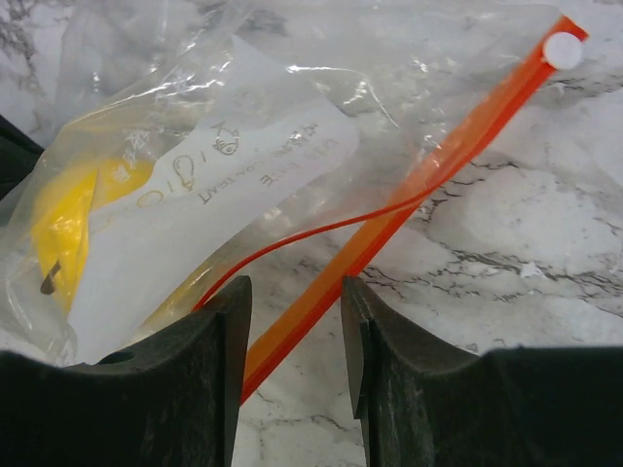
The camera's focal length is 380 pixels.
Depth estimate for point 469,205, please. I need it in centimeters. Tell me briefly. Point 469,205 has a depth from the camera of 19 cm.
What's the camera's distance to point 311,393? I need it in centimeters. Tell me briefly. Point 311,393 sits 20 cm from the camera.
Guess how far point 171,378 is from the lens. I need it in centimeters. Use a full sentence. The distance between the camera and point 171,378 comes out to 6 cm.
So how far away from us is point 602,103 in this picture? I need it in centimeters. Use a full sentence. Seen from the camera, point 602,103 lies at a depth of 18 cm.
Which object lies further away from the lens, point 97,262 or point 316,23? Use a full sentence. In this photo, of point 97,262 and point 316,23, the more distant one is point 316,23.
